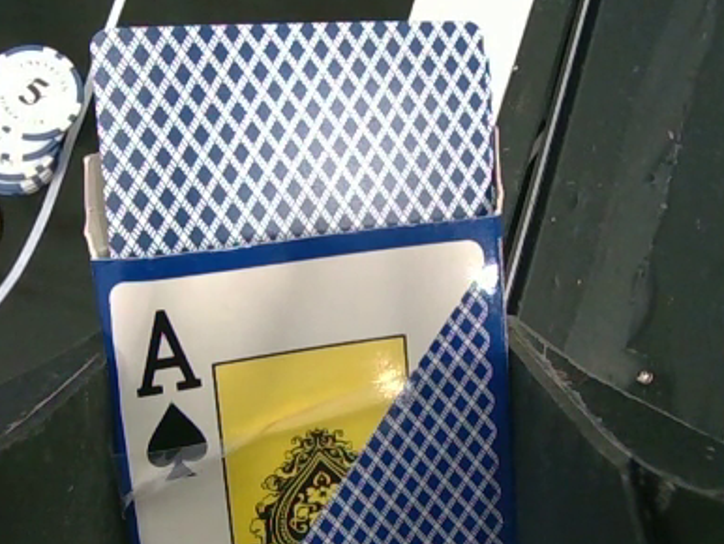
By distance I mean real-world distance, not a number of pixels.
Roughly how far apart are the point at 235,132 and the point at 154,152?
1.2 cm

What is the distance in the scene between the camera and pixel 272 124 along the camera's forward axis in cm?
11.4

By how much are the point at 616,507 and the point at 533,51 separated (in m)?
0.332

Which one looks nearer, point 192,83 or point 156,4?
point 192,83

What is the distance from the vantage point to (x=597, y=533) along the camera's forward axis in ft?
0.269

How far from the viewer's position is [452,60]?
0.121 metres

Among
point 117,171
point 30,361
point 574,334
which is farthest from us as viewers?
point 574,334

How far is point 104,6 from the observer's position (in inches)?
12.92

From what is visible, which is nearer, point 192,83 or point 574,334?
point 192,83

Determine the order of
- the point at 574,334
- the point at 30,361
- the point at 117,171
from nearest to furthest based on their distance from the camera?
the point at 117,171 < the point at 30,361 < the point at 574,334

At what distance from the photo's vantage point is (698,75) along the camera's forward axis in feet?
1.279

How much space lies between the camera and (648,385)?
15.24 inches

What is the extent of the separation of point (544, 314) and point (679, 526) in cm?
32.2

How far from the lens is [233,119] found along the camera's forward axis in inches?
4.42

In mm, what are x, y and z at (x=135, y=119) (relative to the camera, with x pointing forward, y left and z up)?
(109, 34, 23)

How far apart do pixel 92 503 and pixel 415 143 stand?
0.072m

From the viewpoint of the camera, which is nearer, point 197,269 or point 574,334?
point 197,269

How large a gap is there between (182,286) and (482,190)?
0.051m

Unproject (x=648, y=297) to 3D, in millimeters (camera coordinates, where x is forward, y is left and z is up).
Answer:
(387, -150, -13)

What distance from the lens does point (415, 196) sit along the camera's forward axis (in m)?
0.119

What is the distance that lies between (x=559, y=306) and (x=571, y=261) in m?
0.024

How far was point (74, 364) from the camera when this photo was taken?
0.356 feet

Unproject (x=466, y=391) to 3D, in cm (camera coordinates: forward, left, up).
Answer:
(12.2, -1.7, -1.9)
